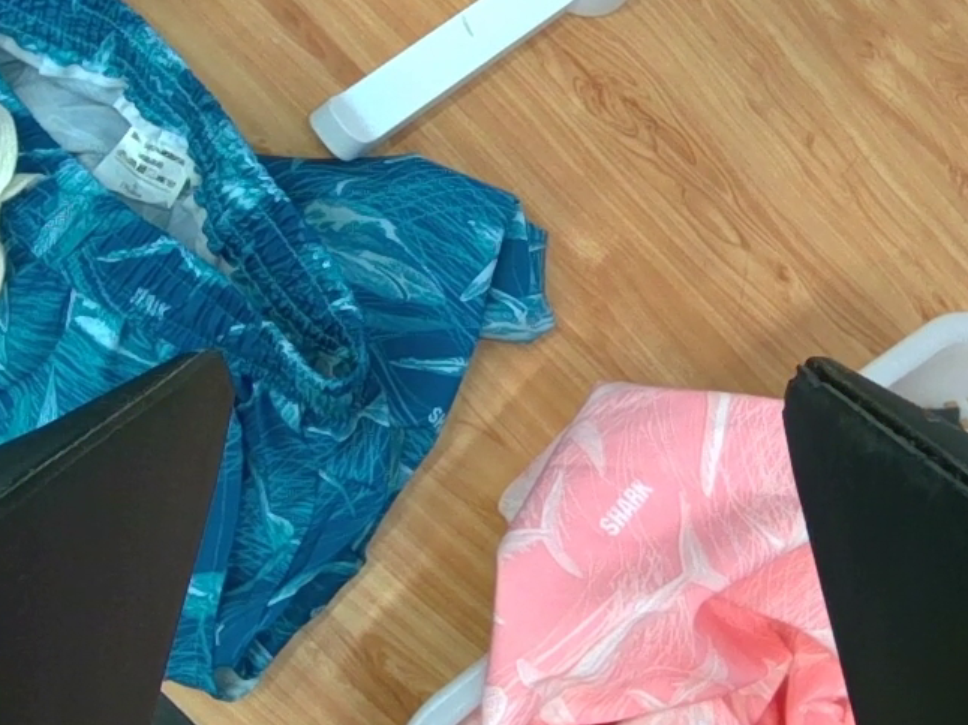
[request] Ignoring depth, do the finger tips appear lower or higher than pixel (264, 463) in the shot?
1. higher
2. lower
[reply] 1
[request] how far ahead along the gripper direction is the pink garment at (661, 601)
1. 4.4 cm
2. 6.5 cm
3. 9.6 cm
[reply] 1
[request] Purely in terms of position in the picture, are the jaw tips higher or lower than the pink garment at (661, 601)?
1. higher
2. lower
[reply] 1
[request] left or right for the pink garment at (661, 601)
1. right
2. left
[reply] 1
